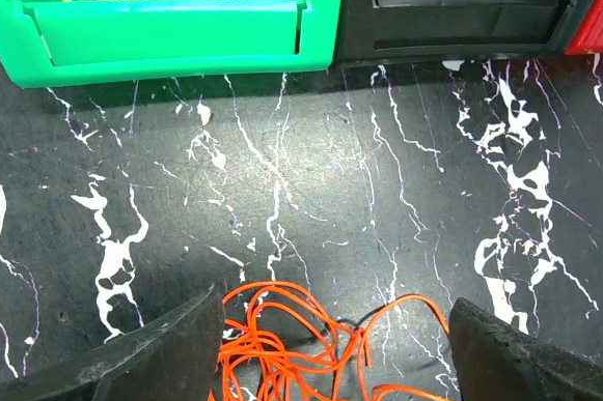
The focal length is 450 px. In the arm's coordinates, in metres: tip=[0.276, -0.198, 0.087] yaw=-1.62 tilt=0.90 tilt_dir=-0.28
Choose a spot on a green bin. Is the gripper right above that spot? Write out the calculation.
Green bin: pixel (77, 43)
Going straight down, the gripper lands at: (294, 285)
Gap right in the picture ≈ -0.084 m
Gap up in the picture ≈ 0.090 m
Picture right, in the arm's axes = (cos(yaw), sin(yaw)) = (cos(-1.62), sin(-1.62)) = (-0.049, -0.999)
Picture up, in the arm's axes = (-sin(yaw), cos(yaw)) = (0.999, -0.049)
Move = gap right × picture right + gap up × picture up = -0.084 × (-0.049, -0.999) + 0.090 × (0.999, -0.049) = (0.094, 0.080) m
Goal = tip + move = (0.276, -0.198) + (0.094, 0.080) = (0.370, -0.118) m
Distance to move = √(0.094² + 0.080²) = 0.123 m
Lined up (within 0.02 m)? 0.123 ≥ 0.02, so no
